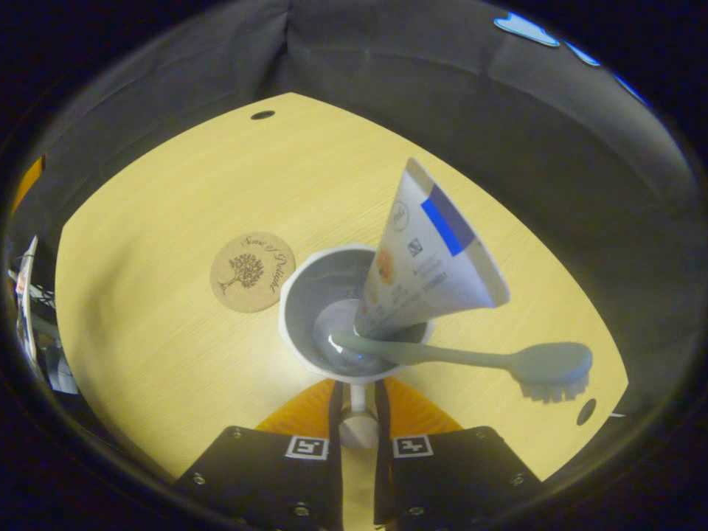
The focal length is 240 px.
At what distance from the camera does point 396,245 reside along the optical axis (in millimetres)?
77

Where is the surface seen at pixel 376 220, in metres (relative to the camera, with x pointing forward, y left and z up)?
(0.251, -0.024, 0.056)

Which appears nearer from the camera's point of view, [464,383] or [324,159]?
[464,383]

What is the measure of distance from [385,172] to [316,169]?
0.092 metres

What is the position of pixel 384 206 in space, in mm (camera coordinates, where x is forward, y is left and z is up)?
(261, -35, 78)

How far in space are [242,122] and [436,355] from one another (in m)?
0.536

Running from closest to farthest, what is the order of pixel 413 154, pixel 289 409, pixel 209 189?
pixel 289 409 → pixel 209 189 → pixel 413 154

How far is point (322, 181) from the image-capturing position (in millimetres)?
277

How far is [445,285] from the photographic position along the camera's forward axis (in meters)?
0.060

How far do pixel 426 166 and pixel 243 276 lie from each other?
29.3 cm

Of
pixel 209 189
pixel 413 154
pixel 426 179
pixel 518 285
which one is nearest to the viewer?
pixel 426 179

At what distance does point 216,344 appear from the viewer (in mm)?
180

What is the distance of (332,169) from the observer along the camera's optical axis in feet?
0.946

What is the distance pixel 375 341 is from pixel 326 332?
68mm

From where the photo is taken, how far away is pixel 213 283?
20.7cm

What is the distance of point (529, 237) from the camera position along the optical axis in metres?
0.253

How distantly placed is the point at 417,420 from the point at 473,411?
0.130 meters

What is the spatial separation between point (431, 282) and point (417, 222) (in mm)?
20

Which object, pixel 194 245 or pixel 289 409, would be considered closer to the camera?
pixel 289 409

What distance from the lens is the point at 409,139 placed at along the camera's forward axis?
378mm

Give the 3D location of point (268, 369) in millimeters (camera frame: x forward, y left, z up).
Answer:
(175, 75, -101)

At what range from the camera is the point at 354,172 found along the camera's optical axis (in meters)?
0.287

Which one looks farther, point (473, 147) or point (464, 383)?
point (473, 147)
